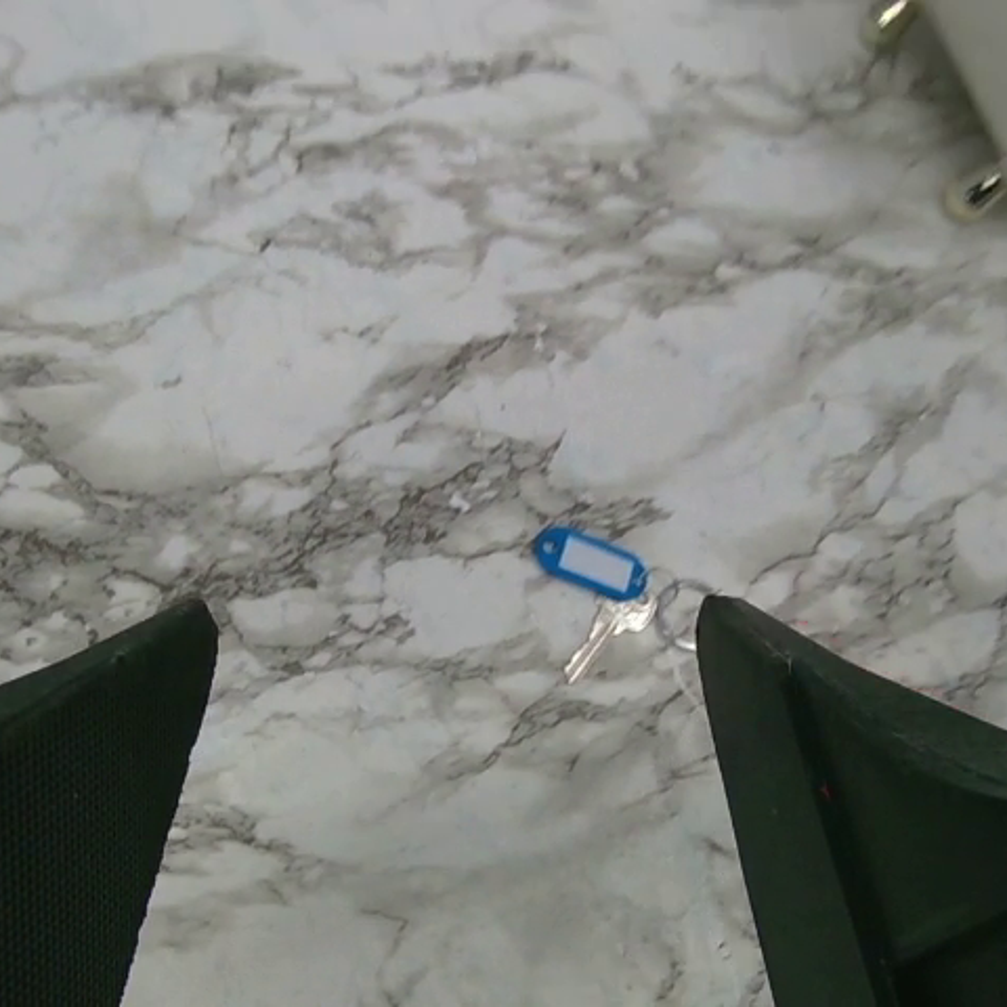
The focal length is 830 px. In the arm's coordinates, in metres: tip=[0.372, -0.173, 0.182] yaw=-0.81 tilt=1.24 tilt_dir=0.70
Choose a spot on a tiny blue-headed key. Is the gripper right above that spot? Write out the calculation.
Tiny blue-headed key: at (569, 554)
Spot straight below the gripper: (390, 722)
Error right in the picture: about 0.070 m
Error up in the picture: about 0.068 m
Picture right, in the arm's axes = (cos(yaw), sin(yaw)) = (cos(-0.81), sin(-0.81)) = (0.689, -0.724)
Picture up, in the arm's axes = (-sin(yaw), cos(yaw)) = (0.724, 0.689)
Move = error right * picture right + error up * picture up = 0.070 * (0.689, -0.724) + 0.068 * (0.724, 0.689) = (0.097, -0.004) m
New position = tip + move = (0.372, -0.173) + (0.097, -0.004) = (0.469, -0.177) m
Distance to move = sqrt(0.097^2 + (-0.004)^2) = 0.097 m
Lined up (within 0.02 m)? 0.097 >= 0.02, so no
